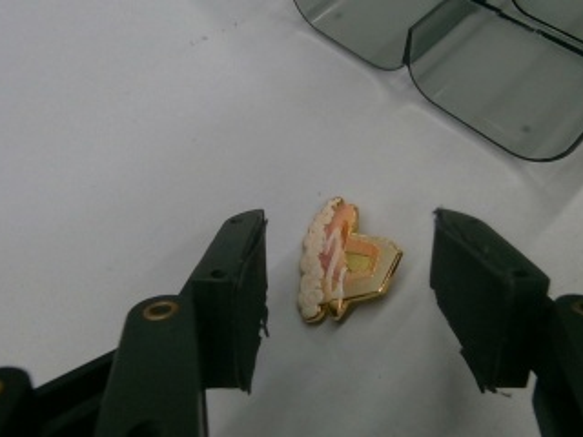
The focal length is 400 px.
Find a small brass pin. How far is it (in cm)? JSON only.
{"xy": [348, 261], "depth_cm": 11.3}
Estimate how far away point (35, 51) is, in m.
0.177
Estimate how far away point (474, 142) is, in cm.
13.7
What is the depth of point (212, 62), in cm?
16.4
